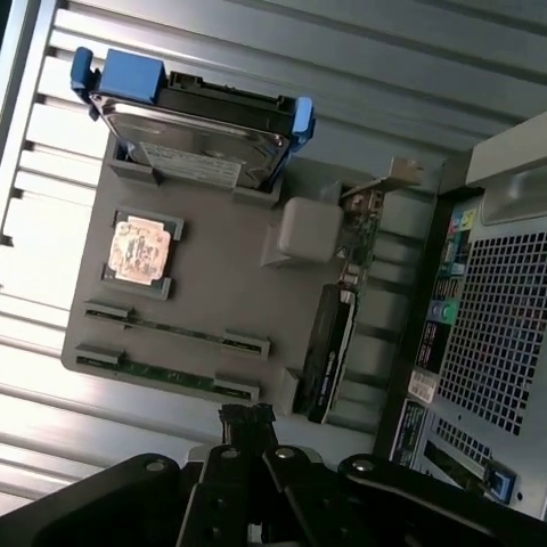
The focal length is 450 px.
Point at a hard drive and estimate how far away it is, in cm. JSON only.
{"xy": [182, 125], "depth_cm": 21.9}
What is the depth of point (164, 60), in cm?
36.8
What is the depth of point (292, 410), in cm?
32.7
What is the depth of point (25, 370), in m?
0.368
